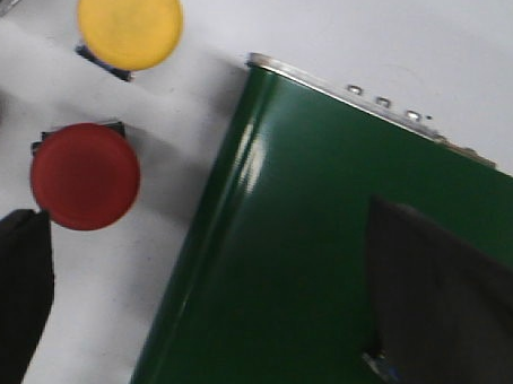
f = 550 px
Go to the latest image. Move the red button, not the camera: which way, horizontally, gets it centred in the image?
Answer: Right.
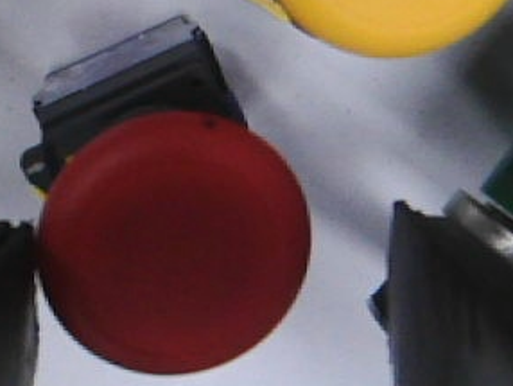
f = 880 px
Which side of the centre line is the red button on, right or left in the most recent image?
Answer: Left.
